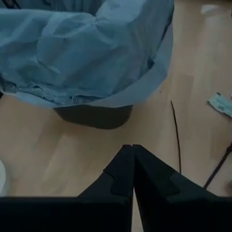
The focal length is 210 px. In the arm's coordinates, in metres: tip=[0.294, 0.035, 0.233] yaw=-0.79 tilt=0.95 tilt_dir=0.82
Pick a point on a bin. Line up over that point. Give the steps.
Bin: at (76, 45)
Spot straight below the gripper: (132, 222)
Error right in the picture ~ -0.046 m
Error up in the picture ~ 0.112 m
Picture right, in the arm's axes = (cos(yaw), sin(yaw)) = (cos(-0.79), sin(-0.79)) = (0.704, -0.710)
Picture up, in the arm's axes = (-sin(yaw), cos(yaw)) = (0.710, 0.704)
Move = error right * picture right + error up * picture up = -0.046 * (0.704, -0.710) + 0.112 * (0.710, 0.704) = (0.047, 0.112) m
Goal = tip + move = (0.294, 0.035) + (0.047, 0.112) = (0.341, 0.147) m
Distance to move = sqrt(0.047**2 + 0.112**2) = 0.121 m
Lined up before the move (within 0.02 m)? 0.121 >= 0.02, so no
